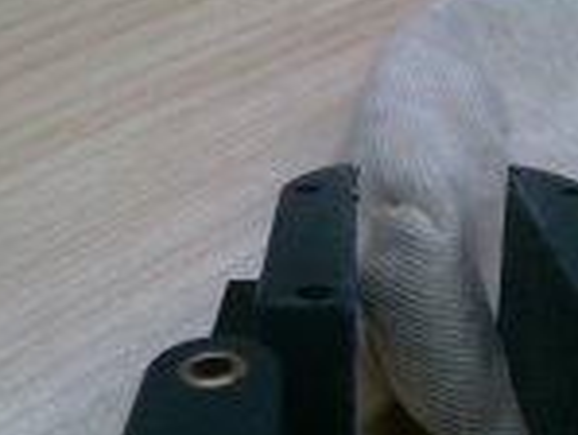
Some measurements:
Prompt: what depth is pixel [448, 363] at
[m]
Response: 0.096 m

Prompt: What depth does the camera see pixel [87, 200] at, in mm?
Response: 142 mm

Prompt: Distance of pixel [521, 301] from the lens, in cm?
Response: 9.0 cm

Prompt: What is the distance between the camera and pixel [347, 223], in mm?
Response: 90 mm

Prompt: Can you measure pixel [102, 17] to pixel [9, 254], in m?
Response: 0.055 m

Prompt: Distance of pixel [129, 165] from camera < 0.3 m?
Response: yes

